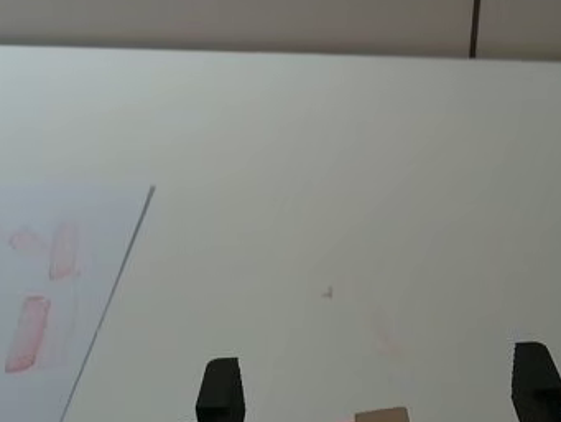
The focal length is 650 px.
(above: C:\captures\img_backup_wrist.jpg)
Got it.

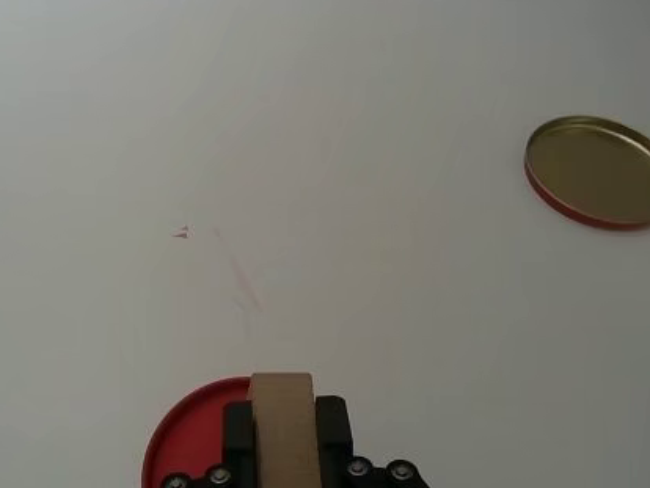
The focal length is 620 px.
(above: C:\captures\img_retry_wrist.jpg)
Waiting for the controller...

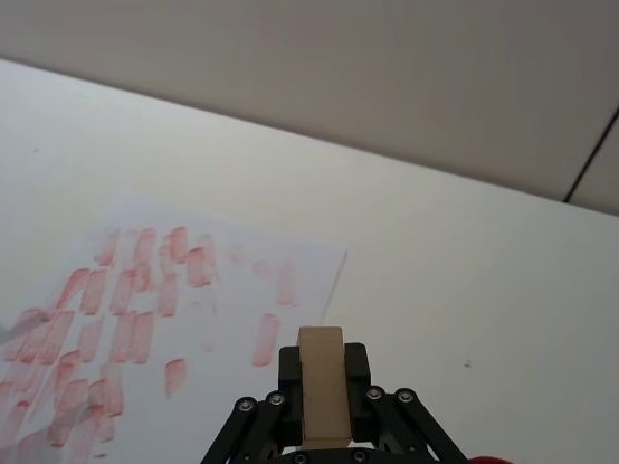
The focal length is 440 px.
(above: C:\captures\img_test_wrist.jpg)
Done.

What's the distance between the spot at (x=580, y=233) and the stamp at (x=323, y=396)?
34 centimeters.

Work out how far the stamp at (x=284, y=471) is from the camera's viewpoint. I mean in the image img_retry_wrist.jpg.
16 centimeters.

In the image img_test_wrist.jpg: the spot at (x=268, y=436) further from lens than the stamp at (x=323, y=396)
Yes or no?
No.

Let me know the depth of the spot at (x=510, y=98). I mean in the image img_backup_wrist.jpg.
40 centimeters.

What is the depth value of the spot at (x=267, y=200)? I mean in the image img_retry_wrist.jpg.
27 centimeters.

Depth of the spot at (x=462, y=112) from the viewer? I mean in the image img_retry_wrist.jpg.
30 centimeters.

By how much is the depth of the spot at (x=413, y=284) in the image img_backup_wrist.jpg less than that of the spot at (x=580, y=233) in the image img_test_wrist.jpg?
8 centimeters.

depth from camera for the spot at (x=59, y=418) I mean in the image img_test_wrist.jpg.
26 centimeters.

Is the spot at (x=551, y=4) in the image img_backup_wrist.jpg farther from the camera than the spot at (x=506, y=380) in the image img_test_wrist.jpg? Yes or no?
Yes.

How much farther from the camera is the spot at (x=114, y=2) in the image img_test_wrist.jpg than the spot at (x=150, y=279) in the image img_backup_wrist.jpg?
12 centimeters.

